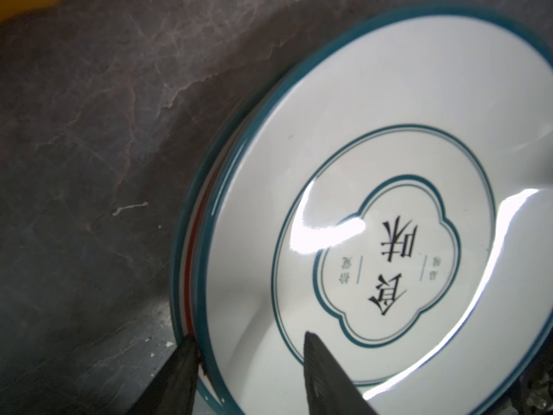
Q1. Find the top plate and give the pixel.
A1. (390, 118)

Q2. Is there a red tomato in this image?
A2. No

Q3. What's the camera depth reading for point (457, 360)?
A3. About 5.8 in

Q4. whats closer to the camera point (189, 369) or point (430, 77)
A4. Point (189, 369)

